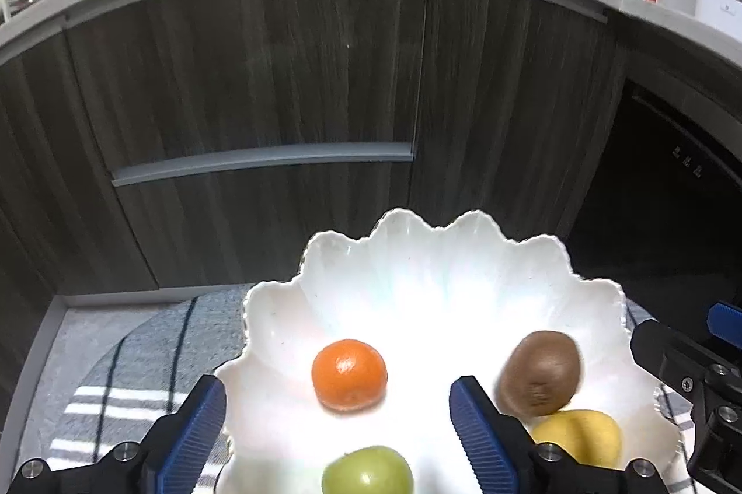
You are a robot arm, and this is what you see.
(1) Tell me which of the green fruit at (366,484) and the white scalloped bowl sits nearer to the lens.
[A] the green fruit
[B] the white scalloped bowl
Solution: [A] the green fruit
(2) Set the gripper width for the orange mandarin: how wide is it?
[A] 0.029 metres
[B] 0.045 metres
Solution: [B] 0.045 metres
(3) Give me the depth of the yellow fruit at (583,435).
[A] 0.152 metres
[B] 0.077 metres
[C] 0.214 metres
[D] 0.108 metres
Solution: [A] 0.152 metres
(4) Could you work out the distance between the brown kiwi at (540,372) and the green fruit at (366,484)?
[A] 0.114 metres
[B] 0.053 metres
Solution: [A] 0.114 metres
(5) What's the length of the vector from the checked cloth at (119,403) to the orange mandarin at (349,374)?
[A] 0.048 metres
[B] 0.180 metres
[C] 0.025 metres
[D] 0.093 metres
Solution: [B] 0.180 metres
